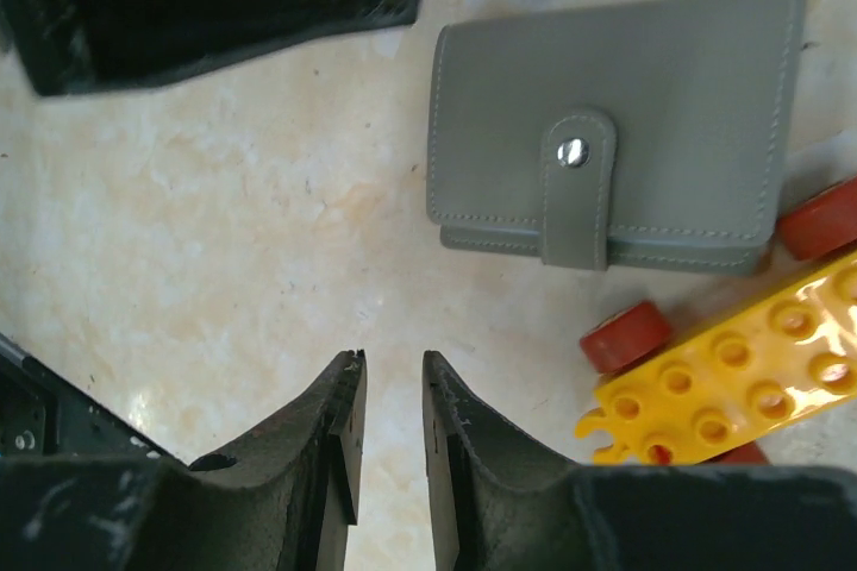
Prompt: What's the left-right separation from the fingertips to the yellow toy brick at (808, 350), in inches?
Response: Something like 4.2 inches right.

